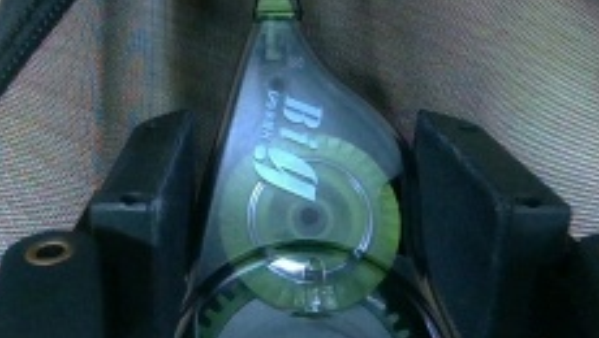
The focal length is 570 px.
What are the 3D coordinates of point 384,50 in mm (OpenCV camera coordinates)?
(22, -31, 147)

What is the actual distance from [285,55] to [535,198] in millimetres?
45

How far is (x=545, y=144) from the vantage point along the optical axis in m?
0.15

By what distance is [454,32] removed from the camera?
0.490 feet

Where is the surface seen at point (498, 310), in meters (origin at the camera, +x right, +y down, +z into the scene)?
(0.025, 0.018, 0.077)

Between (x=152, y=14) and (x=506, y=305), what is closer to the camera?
(x=506, y=305)

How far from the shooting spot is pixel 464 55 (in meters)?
0.15

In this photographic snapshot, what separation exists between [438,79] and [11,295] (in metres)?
0.12

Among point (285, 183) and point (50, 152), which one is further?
point (50, 152)

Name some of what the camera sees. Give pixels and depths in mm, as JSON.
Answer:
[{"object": "tape roller", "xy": [300, 250], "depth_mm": 85}, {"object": "pouch", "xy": [540, 42], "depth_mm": 150}]

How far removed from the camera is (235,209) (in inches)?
3.47

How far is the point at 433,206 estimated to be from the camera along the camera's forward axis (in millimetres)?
94

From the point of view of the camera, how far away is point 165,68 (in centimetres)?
14.3

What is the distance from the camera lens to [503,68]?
148mm

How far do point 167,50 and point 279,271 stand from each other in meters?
0.08

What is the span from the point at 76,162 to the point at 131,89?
0.076 ft

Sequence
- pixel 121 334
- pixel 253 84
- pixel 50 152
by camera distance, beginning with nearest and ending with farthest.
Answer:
pixel 121 334 → pixel 253 84 → pixel 50 152

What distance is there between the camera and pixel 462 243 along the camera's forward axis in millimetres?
83
